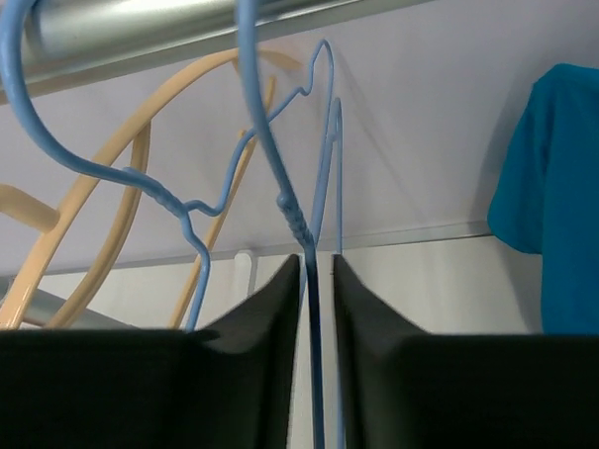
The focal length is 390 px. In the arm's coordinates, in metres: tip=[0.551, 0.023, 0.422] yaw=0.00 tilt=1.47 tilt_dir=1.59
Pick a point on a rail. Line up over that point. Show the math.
Rail: at (197, 5)
Where the gripper would land: (412, 400)
Gap right in the picture ~ 0.002 m
Gap up in the picture ~ 0.011 m
Picture right, in the arm's axes = (cos(yaw), sin(yaw)) = (cos(0.00), sin(0.00)) = (1.000, 0.000)
Picture up, in the arm's axes = (-sin(yaw), cos(yaw)) = (0.000, 1.000)
Move = gap right * picture right + gap up * picture up = 0.002 * (1.000, 0.000) + 0.011 * (0.000, 1.000) = (0.002, 0.011) m
Target = tip + move = (0.551, 0.023) + (0.002, 0.011) = (0.553, 0.034) m
Length of the move = sqrt(0.002**2 + 0.011**2) = 0.011 m
Lined up already (within 0.02 m)? 0.011 < 0.02, so yes
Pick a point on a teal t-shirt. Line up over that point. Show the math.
Teal t-shirt: at (573, 193)
Where the gripper would land: (412, 400)
Gap right in the picture ~ 0.166 m
Gap up in the picture ~ 0.115 m
Picture right, in the arm's axes = (cos(yaw), sin(yaw)) = (cos(0.00), sin(0.00)) = (1.000, 0.000)
Picture up, in the arm's axes = (-sin(yaw), cos(yaw)) = (0.000, 1.000)
Move = gap right * picture right + gap up * picture up = 0.166 * (1.000, 0.000) + 0.115 * (0.000, 1.000) = (0.166, 0.115) m
Target = tip + move = (0.551, 0.023) + (0.166, 0.115) = (0.717, 0.138) m
Length of the move = sqrt(0.166**2 + 0.115**2) = 0.202 m
Lined up already (within 0.02 m)? 0.202 >= 0.02, so no
